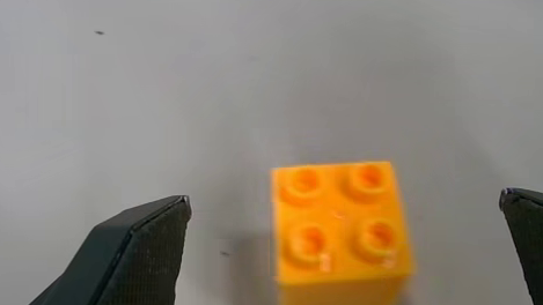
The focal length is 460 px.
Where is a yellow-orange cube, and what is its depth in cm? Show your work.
Location: (344, 265)
Edges: (274, 247), (408, 238)
Apparent span = sqrt((408 - 274)**2 + (247 - 238)**2) = 134 px
Physical span ~ 3.2 cm
Distance = focal length * physical span / apparent span = 460 * 3.2 / 134 = 11.0 cm
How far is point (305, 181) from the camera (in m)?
0.118
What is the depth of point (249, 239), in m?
0.142
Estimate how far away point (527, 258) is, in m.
0.091
